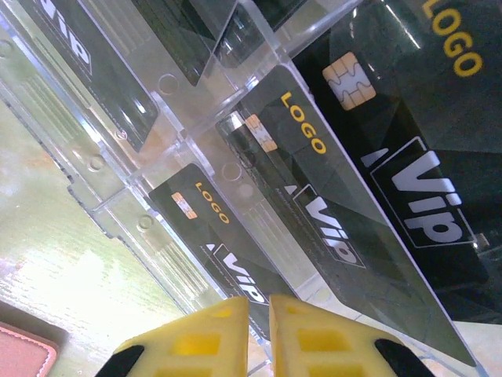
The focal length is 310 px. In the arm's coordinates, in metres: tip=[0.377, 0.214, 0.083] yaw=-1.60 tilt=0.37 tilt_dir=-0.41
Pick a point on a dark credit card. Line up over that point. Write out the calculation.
Dark credit card: at (187, 199)
Going straight down, the gripper lands at: (252, 290)
Gap right in the image ≈ -0.021 m
Gap up in the image ≈ 0.032 m
Image right, in the arm's axes = (cos(yaw), sin(yaw)) = (cos(-1.60), sin(-1.60)) = (-0.029, -1.000)
Image up, in the arm's axes = (-sin(yaw), cos(yaw)) = (1.000, -0.029)
Move = gap right · image right + gap up · image up = -0.021 · (-0.029, -1.000) + 0.032 · (1.000, -0.029) = (0.033, 0.020) m
Target = tip + move = (0.377, 0.214) + (0.033, 0.020) = (0.410, 0.234) m
Length of the move = √(0.033² + 0.020²) = 0.039 m
Lined up already (within 0.02 m)? 0.039 ≥ 0.02, so no
